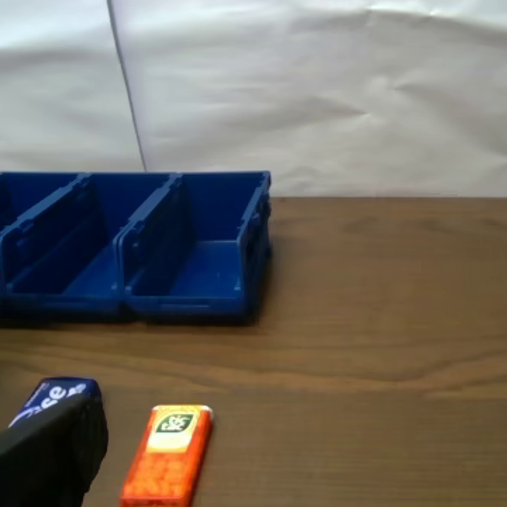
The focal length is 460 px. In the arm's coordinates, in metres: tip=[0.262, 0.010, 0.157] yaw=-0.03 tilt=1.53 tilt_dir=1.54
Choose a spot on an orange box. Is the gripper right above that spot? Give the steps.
Orange box: pixel (162, 476)
Spot straight below the gripper: below the image
Error right in the image ≈ -0.095 m
Error up in the image ≈ 0.084 m
Image right, in the arm's axes = (cos(yaw), sin(yaw)) = (cos(-0.03), sin(-0.03)) = (1.000, -0.030)
Image up, in the arm's axes = (-sin(yaw), cos(yaw)) = (0.030, 1.000)
Move = error right × image right + error up × image up = -0.095 × (1.000, -0.030) + 0.084 × (0.030, 1.000) = (-0.092, 0.087) m
New position = tip + move = (0.262, 0.010) + (-0.092, 0.087) = (0.170, 0.097) m
Distance to move = √((-0.092)² + 0.087²) = 0.127 m
Lined up (within 0.02 m)? 0.127 ≥ 0.02, so no
